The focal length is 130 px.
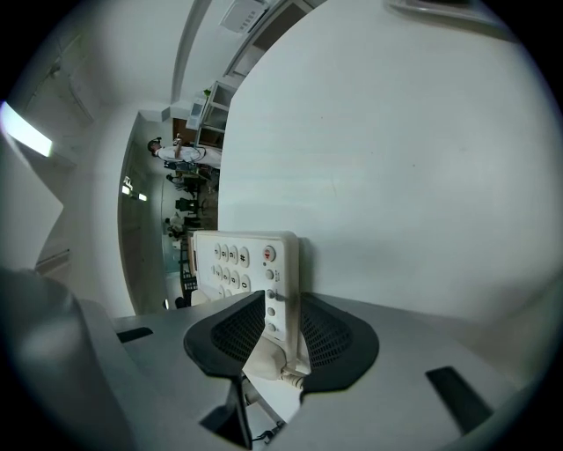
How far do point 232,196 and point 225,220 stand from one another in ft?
0.186

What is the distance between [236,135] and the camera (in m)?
0.253

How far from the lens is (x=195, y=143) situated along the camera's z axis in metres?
2.420

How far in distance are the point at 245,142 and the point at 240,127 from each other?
68 mm

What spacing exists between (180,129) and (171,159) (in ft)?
5.772

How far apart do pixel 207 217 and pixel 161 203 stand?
2.611 metres

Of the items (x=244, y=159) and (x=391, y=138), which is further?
(x=244, y=159)

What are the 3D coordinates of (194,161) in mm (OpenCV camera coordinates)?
(-1396, -1033, 1785)

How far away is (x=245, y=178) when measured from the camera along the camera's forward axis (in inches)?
8.07

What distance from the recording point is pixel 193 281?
2.333m

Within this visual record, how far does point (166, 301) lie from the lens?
14.993 ft

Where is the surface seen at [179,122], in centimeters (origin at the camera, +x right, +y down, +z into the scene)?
(-239.9, -240.7, 215.3)

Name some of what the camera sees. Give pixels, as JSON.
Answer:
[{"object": "telephone", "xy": [251, 264]}]

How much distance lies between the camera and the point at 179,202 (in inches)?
150.93

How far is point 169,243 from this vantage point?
529.1 cm

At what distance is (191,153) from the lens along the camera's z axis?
1.671m
